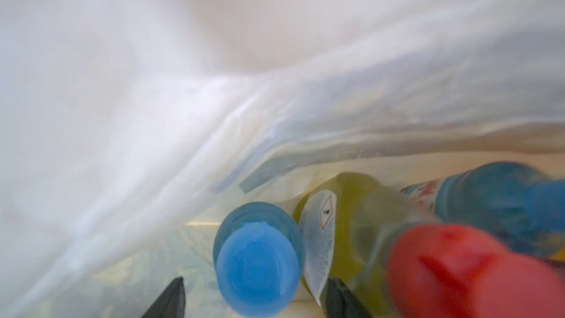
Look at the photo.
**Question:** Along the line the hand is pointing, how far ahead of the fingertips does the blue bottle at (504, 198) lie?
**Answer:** about 0.033m

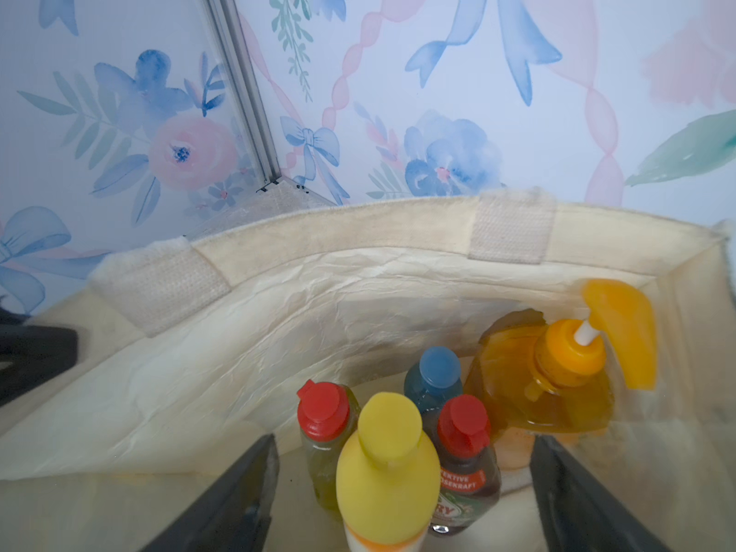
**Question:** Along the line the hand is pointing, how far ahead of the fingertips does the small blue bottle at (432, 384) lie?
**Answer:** about 0.111m

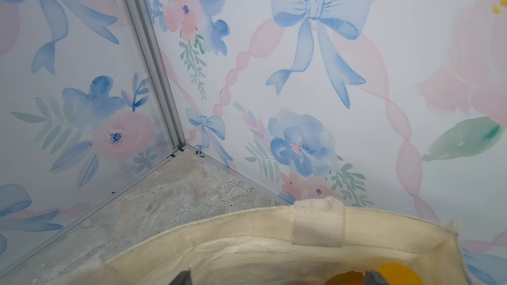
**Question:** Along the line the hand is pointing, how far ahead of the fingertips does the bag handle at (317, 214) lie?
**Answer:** about 0.074m

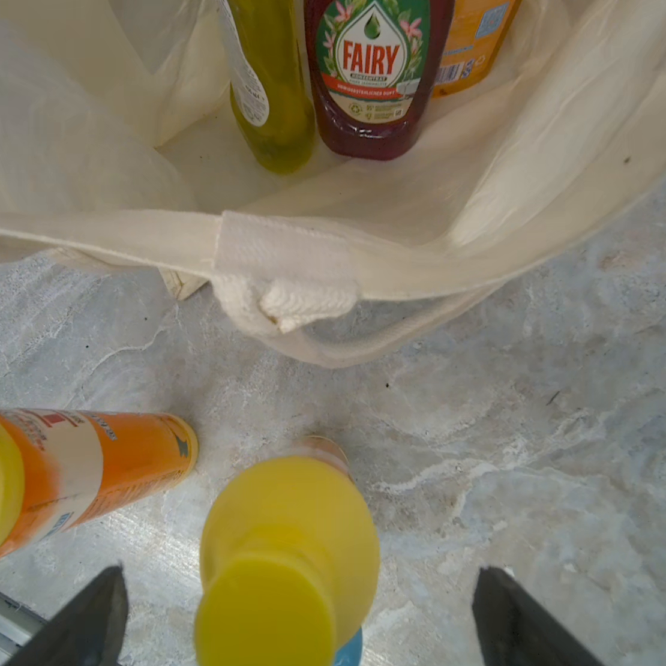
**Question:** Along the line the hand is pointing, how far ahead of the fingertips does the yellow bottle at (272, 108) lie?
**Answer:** about 0.260m

